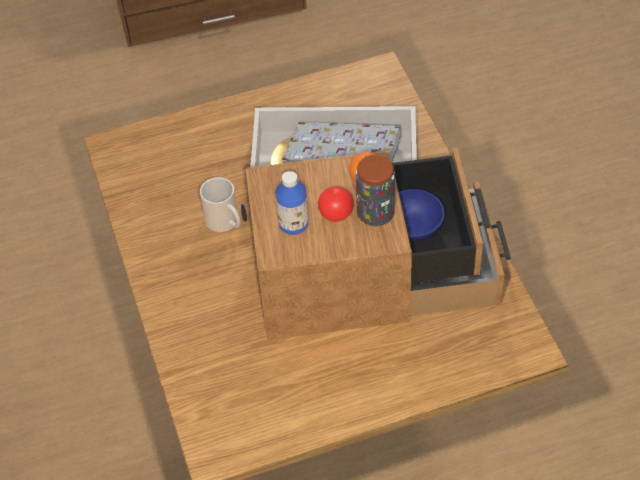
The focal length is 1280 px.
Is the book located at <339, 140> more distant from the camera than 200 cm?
yes
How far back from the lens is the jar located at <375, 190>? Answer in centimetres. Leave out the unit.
250
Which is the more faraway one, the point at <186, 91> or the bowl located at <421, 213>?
point at <186, 91>
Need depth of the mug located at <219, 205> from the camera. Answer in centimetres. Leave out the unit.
284
